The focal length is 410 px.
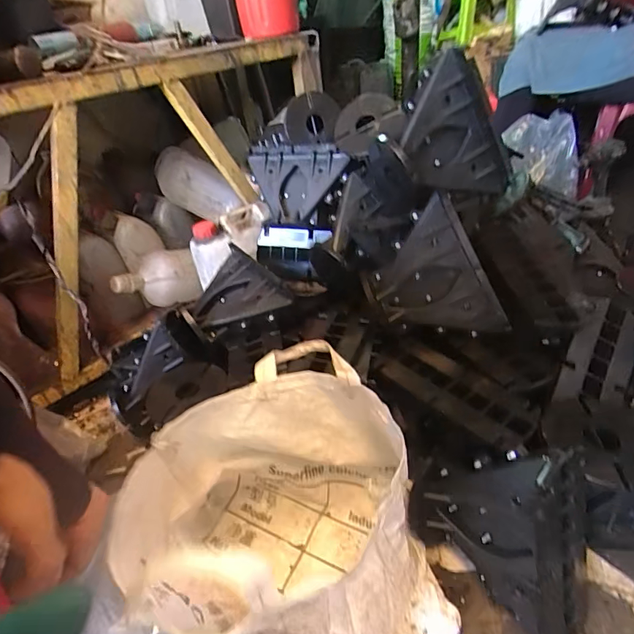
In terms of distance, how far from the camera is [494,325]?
586mm

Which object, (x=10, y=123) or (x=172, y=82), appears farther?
(x=10, y=123)

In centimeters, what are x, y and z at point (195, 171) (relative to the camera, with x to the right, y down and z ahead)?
(-25.9, -31.1, 88.4)

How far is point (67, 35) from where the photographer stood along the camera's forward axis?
809mm

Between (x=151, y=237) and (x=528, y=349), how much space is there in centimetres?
76.9

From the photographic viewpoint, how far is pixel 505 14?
2260mm

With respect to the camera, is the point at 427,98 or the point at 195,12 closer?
the point at 427,98

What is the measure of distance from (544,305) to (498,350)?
8.7 cm

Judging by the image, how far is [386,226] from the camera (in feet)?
2.056

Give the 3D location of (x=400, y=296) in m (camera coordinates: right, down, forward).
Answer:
(0.127, -0.031, 0.629)

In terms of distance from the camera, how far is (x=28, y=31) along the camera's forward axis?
2.733 feet

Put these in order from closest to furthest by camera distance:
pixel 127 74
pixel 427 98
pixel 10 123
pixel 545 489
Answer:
pixel 545 489, pixel 427 98, pixel 127 74, pixel 10 123

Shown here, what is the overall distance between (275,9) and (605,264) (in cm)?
92.6

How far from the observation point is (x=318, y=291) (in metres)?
0.770

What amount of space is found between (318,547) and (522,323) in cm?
41.9

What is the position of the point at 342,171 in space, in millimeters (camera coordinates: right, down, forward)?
(49, -274, 781)

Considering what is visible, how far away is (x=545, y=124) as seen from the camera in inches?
53.97

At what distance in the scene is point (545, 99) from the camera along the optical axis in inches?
53.40

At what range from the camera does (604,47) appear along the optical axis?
1.259 meters

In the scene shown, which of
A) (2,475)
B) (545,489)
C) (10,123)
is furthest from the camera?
(10,123)

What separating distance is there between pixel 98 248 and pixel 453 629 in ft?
2.880

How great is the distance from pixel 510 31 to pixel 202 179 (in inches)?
88.11

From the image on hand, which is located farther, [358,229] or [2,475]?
[358,229]
